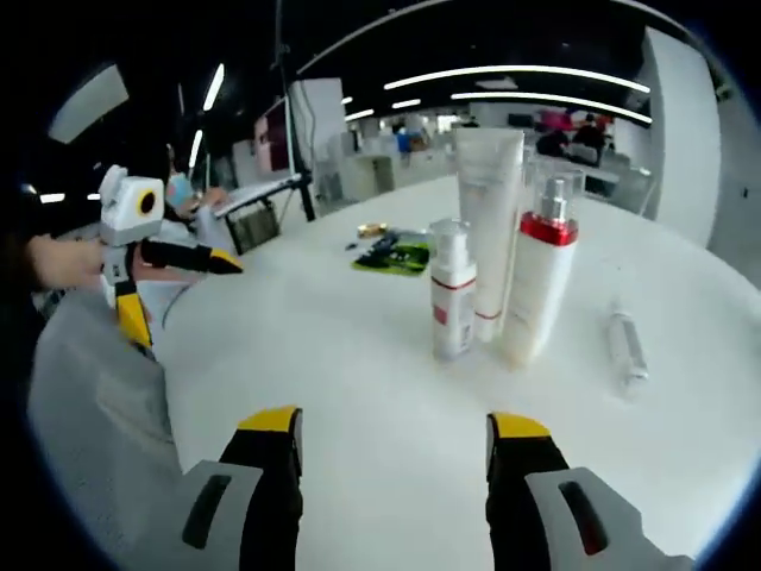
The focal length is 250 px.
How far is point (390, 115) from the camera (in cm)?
423.9
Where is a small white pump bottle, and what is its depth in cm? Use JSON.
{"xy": [451, 292], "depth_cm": 17.4}
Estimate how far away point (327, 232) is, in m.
0.549
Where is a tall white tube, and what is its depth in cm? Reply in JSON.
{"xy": [488, 226], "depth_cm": 16.9}
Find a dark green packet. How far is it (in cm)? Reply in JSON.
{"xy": [397, 252], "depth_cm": 40.2}
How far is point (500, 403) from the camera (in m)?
0.175
